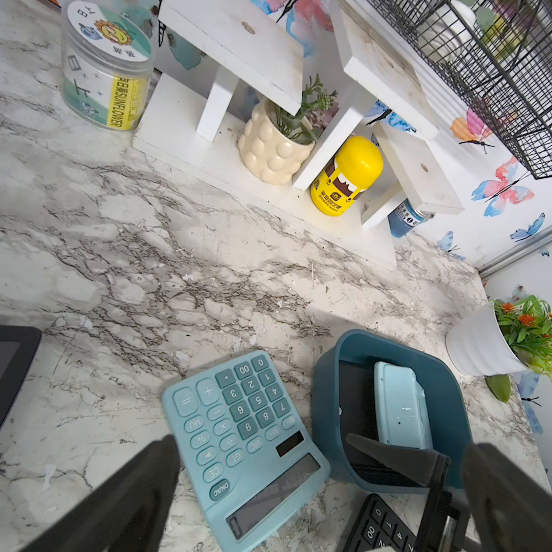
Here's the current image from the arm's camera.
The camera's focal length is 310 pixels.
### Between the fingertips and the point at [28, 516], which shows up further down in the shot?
The point at [28, 516] is further down in the shot.

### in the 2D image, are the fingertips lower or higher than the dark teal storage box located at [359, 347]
The fingertips are lower in the 2D image.

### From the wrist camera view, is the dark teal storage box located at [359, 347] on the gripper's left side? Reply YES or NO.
NO

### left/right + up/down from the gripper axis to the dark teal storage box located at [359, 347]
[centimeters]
It's 5.4 cm right and 17.4 cm down.

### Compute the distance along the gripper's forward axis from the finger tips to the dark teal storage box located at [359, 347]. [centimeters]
About 27.0 cm, forward only.

